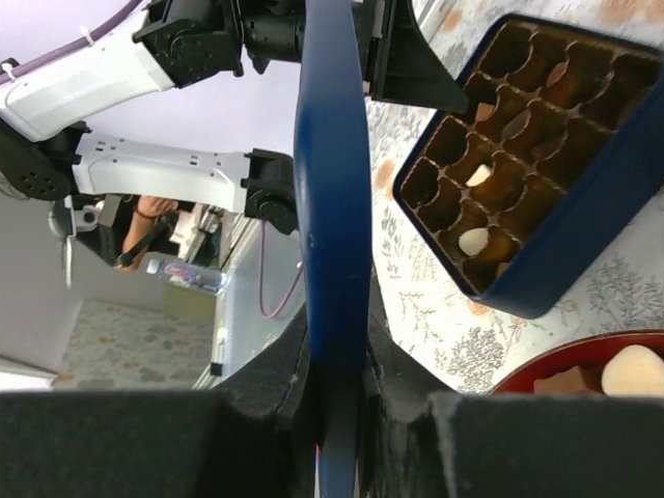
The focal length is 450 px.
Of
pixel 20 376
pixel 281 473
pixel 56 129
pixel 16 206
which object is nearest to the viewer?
pixel 281 473

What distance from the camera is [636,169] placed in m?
0.255

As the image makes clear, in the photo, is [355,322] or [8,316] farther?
[8,316]

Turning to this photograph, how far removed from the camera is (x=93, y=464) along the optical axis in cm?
3.0

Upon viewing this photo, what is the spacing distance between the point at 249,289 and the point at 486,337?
2.101 ft

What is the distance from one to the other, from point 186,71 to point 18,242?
242.1 cm

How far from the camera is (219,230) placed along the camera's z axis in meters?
1.509

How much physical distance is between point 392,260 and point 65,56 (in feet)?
1.242

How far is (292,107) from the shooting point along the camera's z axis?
837 millimetres

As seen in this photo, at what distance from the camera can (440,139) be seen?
1.306 feet

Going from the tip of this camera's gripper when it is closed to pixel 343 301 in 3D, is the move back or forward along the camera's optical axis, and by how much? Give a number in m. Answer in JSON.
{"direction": "back", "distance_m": 0.070}

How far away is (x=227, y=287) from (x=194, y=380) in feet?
4.645

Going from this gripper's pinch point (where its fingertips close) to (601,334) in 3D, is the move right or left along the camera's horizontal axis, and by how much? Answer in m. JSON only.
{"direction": "right", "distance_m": 0.151}

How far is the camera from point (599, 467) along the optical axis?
1.16 inches

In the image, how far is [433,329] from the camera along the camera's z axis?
412 mm

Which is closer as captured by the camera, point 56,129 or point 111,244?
point 56,129

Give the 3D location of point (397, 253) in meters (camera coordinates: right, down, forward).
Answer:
(0.073, 0.005, 0.497)

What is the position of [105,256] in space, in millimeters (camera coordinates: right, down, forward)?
(-731, 26, 1457)

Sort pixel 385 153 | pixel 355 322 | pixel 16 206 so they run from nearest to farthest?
pixel 355 322
pixel 385 153
pixel 16 206

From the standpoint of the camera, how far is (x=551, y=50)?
1.079 feet

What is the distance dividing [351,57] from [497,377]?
0.305 metres

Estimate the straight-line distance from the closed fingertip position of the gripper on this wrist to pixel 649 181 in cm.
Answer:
22.9

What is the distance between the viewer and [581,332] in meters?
0.288

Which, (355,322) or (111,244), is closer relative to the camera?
(355,322)

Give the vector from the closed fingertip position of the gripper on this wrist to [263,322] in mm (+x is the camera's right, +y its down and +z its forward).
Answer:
(-124, 110, 647)

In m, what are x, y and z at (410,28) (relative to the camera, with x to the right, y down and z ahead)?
(0.063, -0.178, 0.361)

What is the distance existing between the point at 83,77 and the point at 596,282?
17.99 inches
